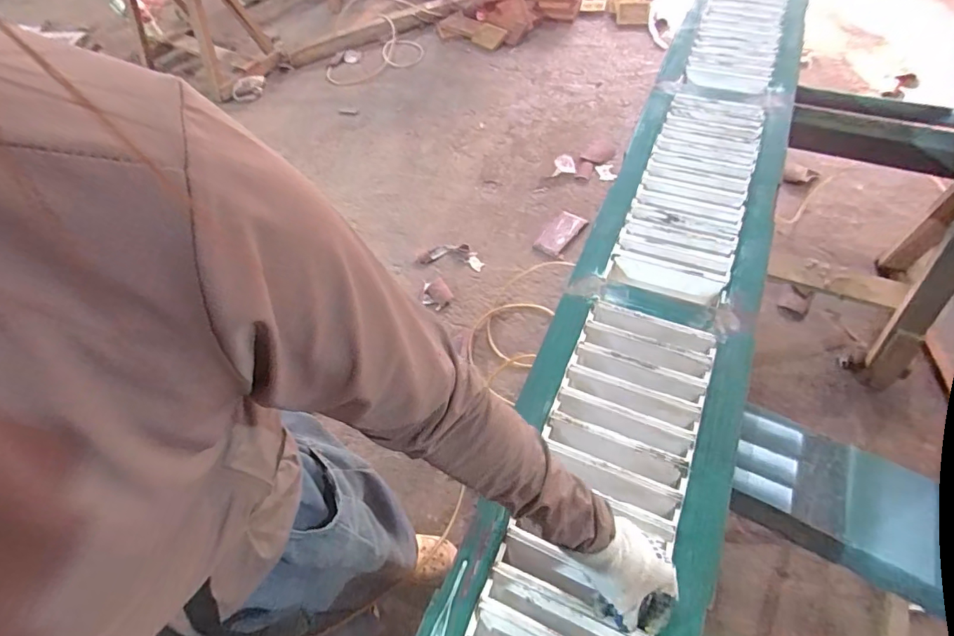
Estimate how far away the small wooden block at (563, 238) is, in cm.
179.3
